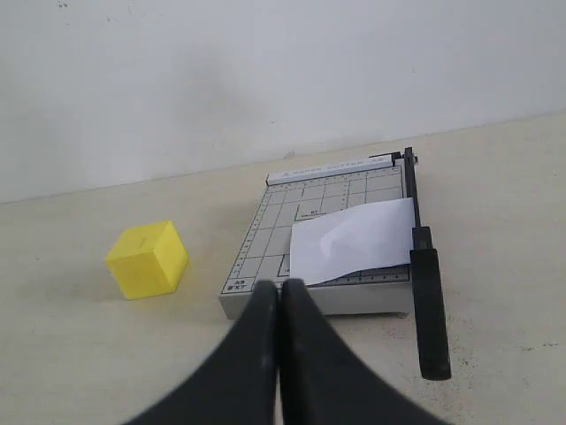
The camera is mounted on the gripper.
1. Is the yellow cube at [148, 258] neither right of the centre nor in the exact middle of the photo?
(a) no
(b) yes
b
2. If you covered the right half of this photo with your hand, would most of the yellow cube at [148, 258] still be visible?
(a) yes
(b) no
a
